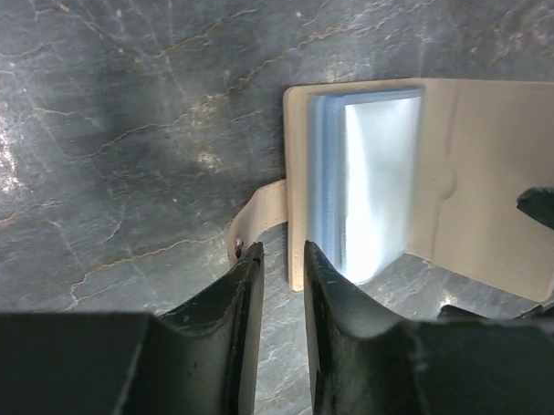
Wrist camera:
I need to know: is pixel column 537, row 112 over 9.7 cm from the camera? Yep.
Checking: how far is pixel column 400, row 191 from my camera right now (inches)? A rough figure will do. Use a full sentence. Along the camera's viewing axis, pixel column 400, row 191 is 8 in out.
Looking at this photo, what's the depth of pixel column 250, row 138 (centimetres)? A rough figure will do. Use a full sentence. The camera is separated from pixel column 250, row 138 by 15 cm.
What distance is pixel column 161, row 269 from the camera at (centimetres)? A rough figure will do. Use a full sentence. From the lens, pixel column 161, row 269 is about 16 cm away.
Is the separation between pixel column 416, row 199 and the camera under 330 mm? Yep.
